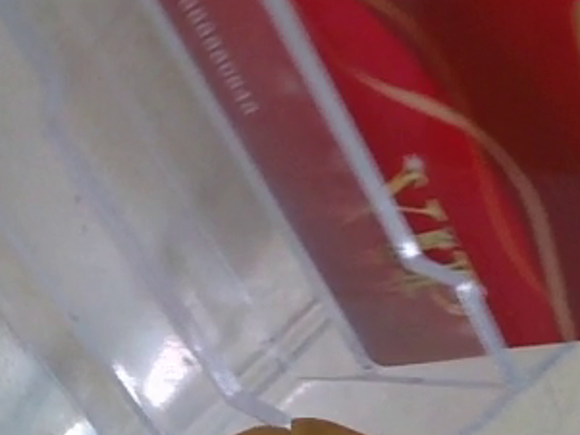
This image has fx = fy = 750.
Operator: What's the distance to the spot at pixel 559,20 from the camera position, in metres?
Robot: 0.09 metres
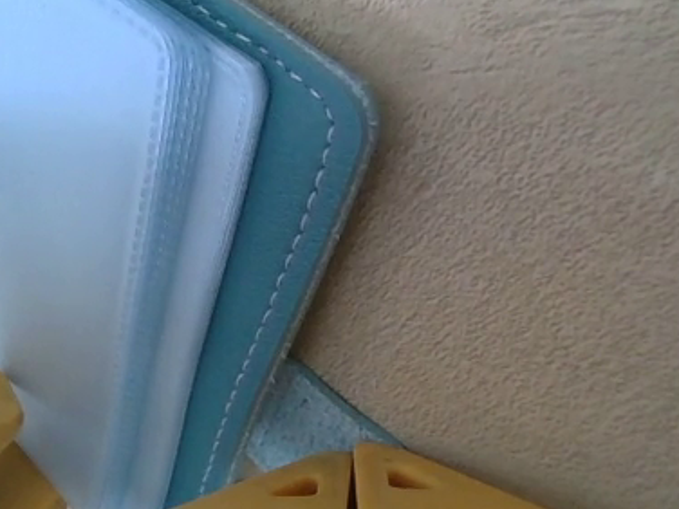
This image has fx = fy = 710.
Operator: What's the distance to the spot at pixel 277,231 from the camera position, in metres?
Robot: 0.08 metres
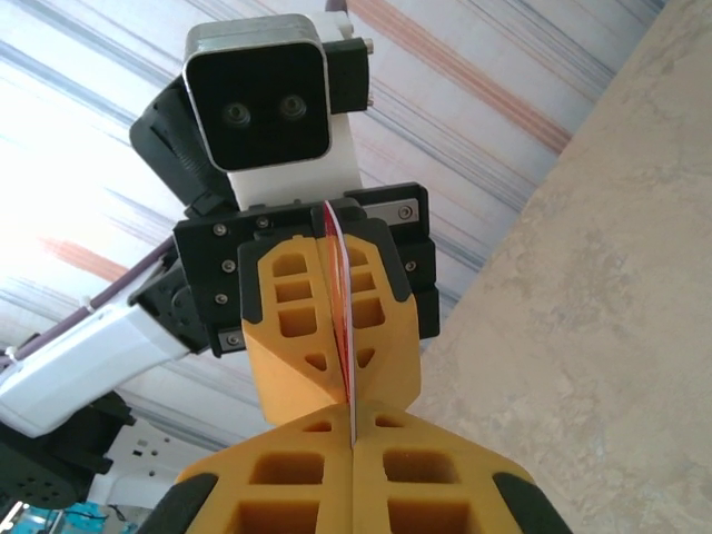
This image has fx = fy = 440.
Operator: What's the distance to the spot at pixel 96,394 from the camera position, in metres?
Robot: 0.32 metres
